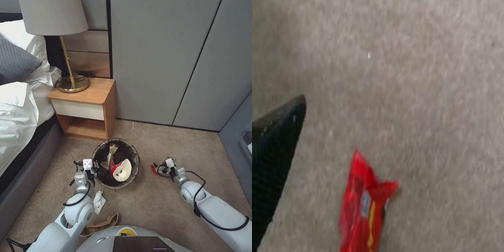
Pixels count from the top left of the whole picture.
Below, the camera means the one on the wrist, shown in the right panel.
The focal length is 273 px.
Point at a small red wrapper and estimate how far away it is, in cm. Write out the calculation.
Pixel: (365, 224)
Opposite edges: (340, 212), (383, 221)
Span in pixels = sqrt((383 - 340)^2 + (221 - 212)^2) = 44 px
Real span ≈ 3.2 cm
Distance from the camera = focal length * real span / span in pixels = 273 * 3.2 / 44 = 19.9 cm
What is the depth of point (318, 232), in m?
0.19
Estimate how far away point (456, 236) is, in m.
0.21
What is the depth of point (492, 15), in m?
0.33
